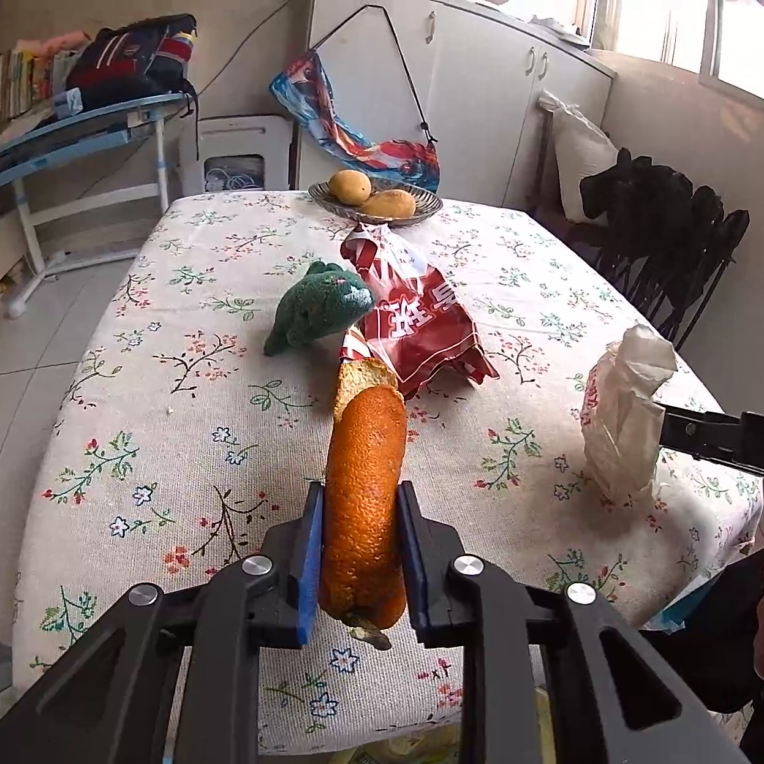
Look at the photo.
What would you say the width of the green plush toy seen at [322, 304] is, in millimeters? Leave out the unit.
33
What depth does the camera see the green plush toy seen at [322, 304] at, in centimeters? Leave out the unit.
18.5
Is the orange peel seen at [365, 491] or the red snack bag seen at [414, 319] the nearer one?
orange peel
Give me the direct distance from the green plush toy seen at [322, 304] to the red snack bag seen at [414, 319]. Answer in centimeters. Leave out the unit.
6.5
